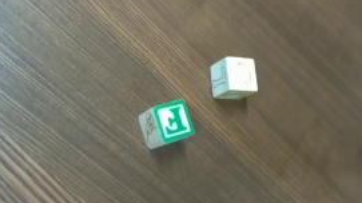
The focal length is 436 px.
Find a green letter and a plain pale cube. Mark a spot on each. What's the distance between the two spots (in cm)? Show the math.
Green letter: pixel (171, 124), depth ≈ 33.5 cm
Plain pale cube: pixel (234, 76), depth ≈ 37.2 cm
Gap across the image ≈ 6.7 cm
Depth gap = 37.2 − 33.5 = 3.7 cm
Total distance = √(gap across the image² + depth gap²) = √(6.7² + 3.7²) = 7.7 cm
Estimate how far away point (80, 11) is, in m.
0.356
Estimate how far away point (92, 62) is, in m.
0.350
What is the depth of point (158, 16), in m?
0.387
